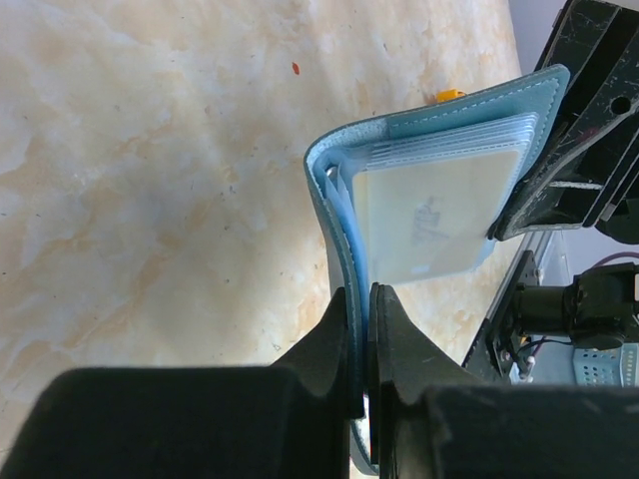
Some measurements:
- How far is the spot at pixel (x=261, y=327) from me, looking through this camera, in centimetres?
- 23.4 centimetres
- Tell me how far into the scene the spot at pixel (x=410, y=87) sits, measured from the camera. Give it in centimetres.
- 36.2 centimetres
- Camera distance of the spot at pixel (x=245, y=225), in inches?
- 9.0 inches
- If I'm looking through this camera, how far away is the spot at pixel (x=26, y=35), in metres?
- 0.161 metres
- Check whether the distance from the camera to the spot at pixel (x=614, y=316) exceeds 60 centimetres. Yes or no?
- No
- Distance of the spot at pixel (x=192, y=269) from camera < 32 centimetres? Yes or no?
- Yes
